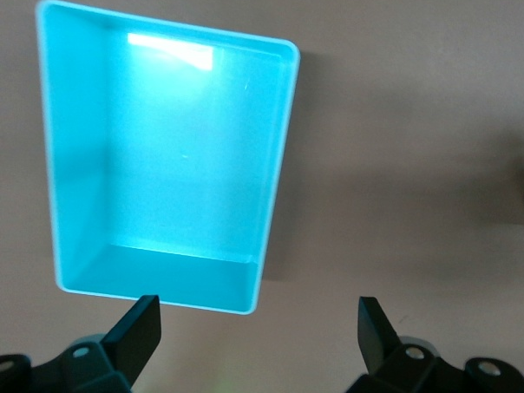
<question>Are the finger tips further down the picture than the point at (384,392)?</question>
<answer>no</answer>
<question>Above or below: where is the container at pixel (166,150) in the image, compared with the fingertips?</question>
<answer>above</answer>
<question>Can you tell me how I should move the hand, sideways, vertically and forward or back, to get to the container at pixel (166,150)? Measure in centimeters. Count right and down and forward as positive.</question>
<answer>(-14.4, -8.8, 29.5)</answer>
